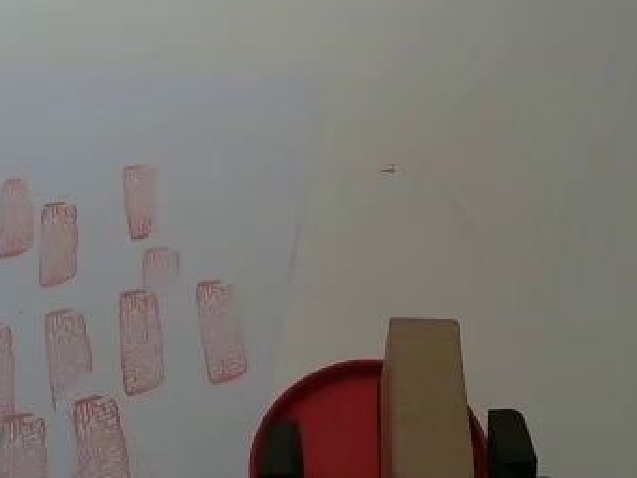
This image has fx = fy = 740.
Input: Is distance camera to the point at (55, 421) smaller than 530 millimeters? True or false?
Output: True.
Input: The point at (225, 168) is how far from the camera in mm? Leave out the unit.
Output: 295
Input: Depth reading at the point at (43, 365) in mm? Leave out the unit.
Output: 239
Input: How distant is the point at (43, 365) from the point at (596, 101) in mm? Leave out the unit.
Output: 240
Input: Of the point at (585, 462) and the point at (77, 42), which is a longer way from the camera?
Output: point at (77, 42)
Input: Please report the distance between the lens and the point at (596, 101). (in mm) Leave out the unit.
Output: 309
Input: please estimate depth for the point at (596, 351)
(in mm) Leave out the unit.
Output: 226
